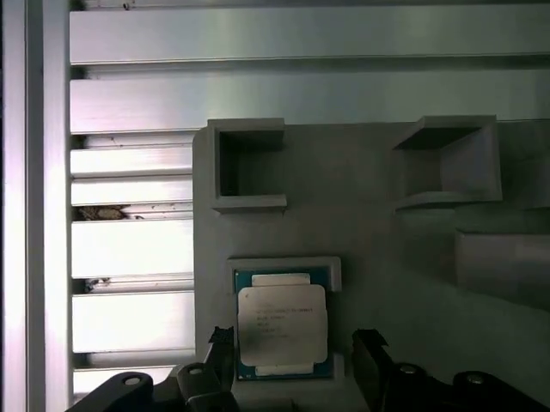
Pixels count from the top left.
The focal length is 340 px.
Tell me the distance between the camera and pixel (218, 237).
1. 0.345 metres
2. 0.095 metres
3. 0.181 metres
4. 0.657 metres
3.

What's the distance between pixel (218, 237) and pixel (218, 18)?
1. 0.211 metres
2. 0.125 metres
2.

Distance of pixel (217, 112) relative to pixel (425, 34)?
1. 0.497 metres
2. 0.129 metres
3. 0.253 metres
4. 0.066 metres
2.

Find the distance between pixel (174, 105) and the camera.
1. 0.102 metres
2. 0.189 metres
2.

Along the viewing direction, how far away is pixel (425, 34)?
1. 0.336 metres
2. 0.196 metres
2.

